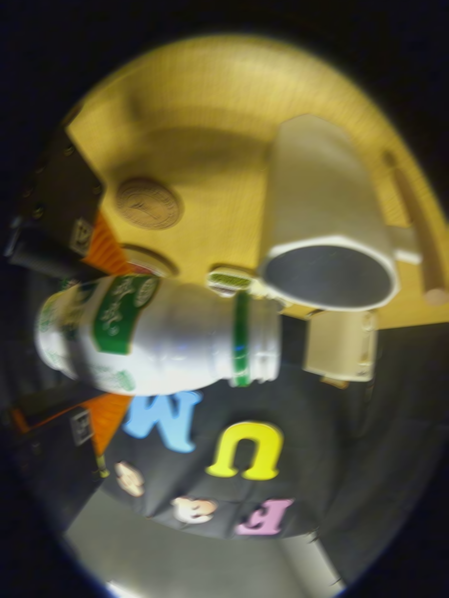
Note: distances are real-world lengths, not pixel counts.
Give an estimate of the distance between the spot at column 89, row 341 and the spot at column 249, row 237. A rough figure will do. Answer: About 237 mm.
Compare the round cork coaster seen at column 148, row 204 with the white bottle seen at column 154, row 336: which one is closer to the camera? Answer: The white bottle.
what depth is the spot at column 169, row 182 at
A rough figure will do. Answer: About 168 mm.
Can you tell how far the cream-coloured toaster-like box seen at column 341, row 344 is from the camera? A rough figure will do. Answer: About 329 mm.
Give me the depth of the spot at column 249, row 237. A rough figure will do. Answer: About 259 mm.
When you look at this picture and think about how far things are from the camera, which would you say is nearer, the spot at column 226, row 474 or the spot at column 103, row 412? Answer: The spot at column 103, row 412.
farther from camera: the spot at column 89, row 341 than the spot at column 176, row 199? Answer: No.
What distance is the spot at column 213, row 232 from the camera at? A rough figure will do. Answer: About 259 mm.
